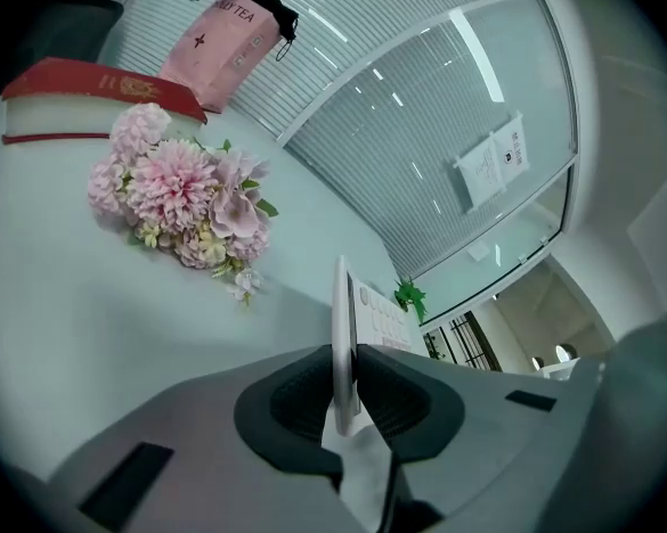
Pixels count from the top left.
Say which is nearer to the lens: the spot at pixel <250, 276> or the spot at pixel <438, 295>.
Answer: the spot at pixel <250, 276>
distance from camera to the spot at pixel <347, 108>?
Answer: 0.479 m
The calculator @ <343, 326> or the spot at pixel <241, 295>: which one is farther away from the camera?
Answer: the spot at pixel <241, 295>
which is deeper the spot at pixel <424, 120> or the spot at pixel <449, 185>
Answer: the spot at pixel <449, 185>
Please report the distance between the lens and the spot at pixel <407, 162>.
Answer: 0.624 m
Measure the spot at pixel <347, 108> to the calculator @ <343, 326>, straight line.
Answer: 0.706 m
